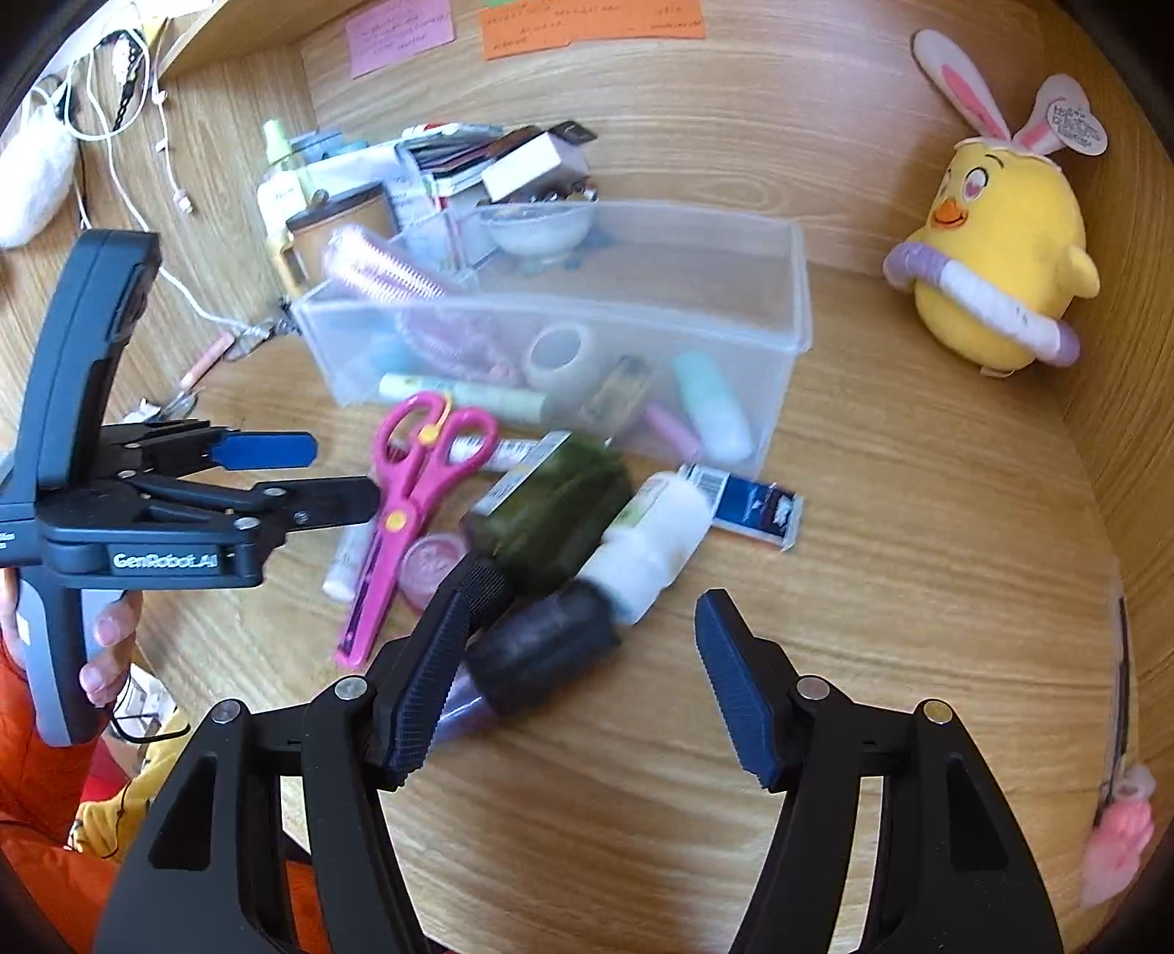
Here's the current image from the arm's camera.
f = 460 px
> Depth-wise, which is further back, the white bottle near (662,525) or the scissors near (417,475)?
scissors
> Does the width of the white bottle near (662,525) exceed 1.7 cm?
Yes.
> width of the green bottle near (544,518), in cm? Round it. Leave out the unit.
4
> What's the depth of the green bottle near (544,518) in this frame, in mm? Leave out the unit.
142
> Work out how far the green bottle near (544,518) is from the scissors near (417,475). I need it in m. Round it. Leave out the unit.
0.08
